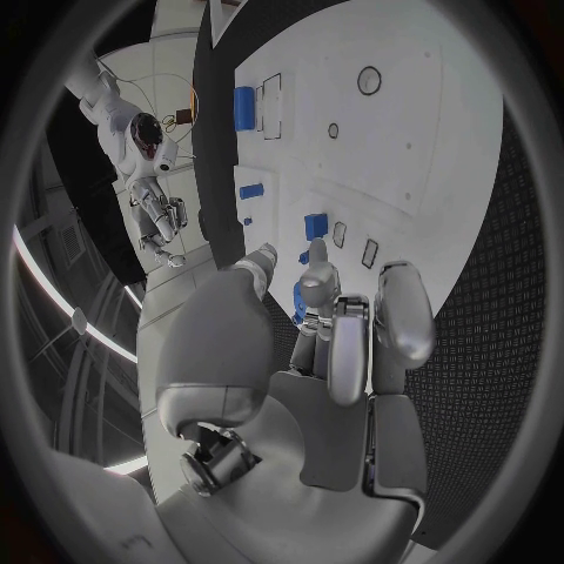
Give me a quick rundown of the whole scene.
A grey mechanical hand fills the lower part of a round, fisheye-style view, reaching towards a white surface with several blue pieces and dark-outlined shapes on it. Another white and grey robot is at the upper left, over a light tiled floor. Bright strip lights show at the lower left.
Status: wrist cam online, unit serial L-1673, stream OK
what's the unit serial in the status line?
L-1673
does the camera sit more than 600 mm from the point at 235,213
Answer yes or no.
No
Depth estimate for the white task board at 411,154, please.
77 mm
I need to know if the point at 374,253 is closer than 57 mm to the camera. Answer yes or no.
No
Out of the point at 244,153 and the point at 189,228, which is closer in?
The point at 244,153
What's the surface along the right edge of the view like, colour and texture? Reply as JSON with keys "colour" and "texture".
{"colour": "dark grey/black", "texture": "repeating raised tread-like pattern"}
